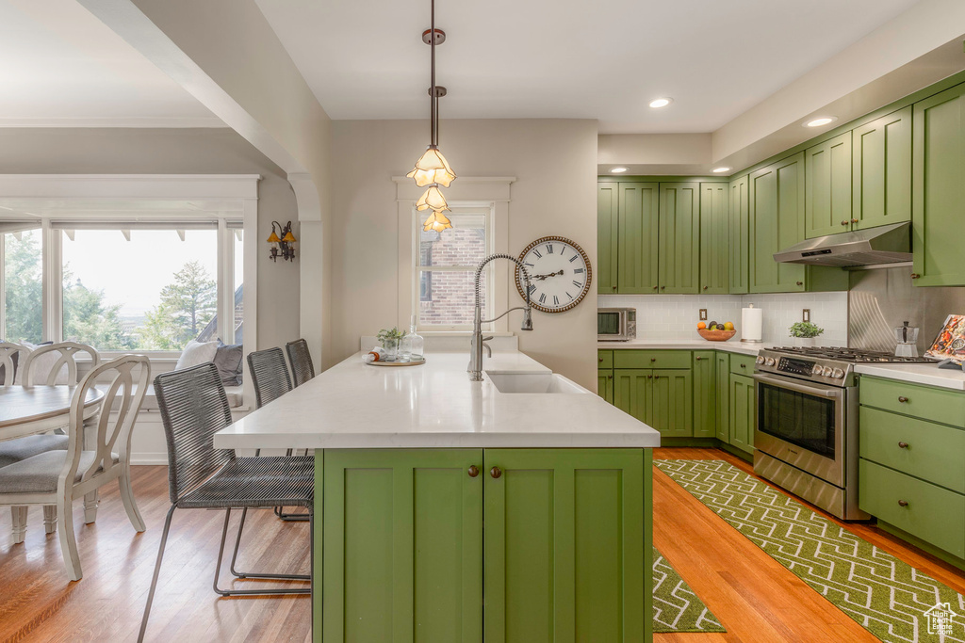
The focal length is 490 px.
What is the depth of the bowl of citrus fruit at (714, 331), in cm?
435.2
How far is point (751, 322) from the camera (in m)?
4.242
